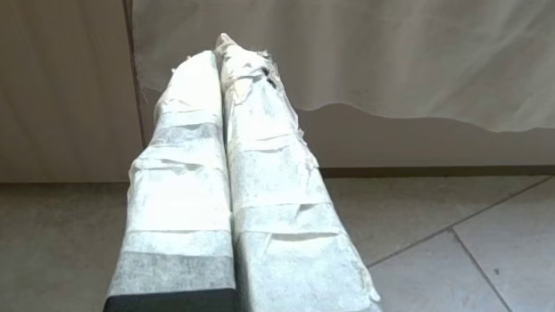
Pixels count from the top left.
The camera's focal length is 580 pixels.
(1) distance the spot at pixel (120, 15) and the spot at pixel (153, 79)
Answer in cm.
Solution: 10 centimetres
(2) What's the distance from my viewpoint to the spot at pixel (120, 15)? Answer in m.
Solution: 0.40 metres
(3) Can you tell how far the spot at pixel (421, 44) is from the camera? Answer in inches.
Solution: 19 inches
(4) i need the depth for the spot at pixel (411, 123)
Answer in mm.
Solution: 626 millimetres
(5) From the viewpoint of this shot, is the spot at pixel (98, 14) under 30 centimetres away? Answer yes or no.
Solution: No
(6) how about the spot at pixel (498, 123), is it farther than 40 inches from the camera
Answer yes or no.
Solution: No
